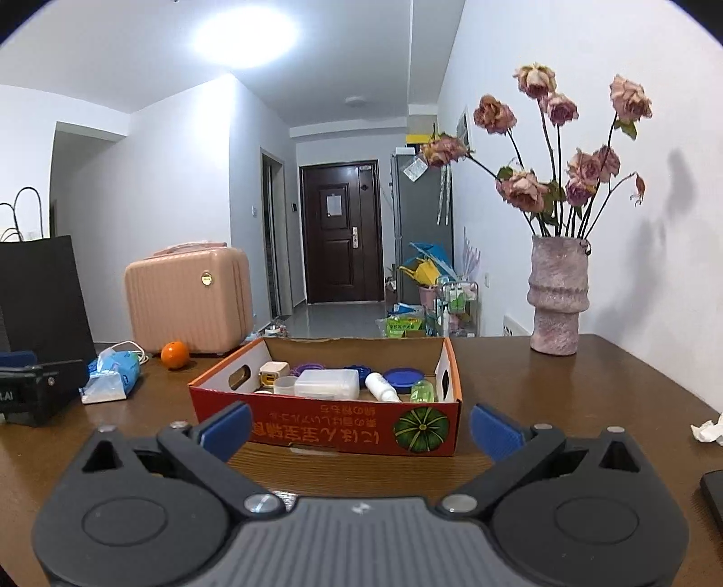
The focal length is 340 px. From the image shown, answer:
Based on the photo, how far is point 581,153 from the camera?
1.359ft

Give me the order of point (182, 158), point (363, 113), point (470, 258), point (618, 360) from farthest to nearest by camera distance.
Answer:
point (363, 113) → point (182, 158) → point (470, 258) → point (618, 360)

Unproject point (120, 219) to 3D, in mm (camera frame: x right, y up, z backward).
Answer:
(-2556, 1130, -2726)

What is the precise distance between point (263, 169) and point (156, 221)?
1.423 m

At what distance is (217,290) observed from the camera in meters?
0.647

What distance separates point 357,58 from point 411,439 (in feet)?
10.856

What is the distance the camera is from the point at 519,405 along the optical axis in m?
0.434

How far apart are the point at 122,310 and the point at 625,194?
4.031 m

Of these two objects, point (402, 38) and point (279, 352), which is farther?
point (402, 38)

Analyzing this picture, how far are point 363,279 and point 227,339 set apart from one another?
430.4 centimetres

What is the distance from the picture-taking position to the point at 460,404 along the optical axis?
0.322m

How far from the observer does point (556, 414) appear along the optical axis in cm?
39.5

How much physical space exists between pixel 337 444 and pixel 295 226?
4.590 meters

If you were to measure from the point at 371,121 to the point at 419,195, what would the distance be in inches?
79.60

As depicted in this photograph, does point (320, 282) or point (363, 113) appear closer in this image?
point (363, 113)

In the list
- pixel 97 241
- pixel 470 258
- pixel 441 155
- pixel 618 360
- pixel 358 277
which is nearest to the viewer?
pixel 441 155

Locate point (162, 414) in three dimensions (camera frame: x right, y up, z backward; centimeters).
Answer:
(-30.9, -13.6, -44.0)

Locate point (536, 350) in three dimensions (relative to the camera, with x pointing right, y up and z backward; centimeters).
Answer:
(35.9, -5.0, -63.3)

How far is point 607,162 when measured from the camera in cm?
42.3

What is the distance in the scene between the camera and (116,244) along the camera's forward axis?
9.177 feet

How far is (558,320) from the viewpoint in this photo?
58.3cm

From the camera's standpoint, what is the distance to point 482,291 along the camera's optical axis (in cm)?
201.9

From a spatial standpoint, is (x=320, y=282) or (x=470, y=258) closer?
(x=470, y=258)
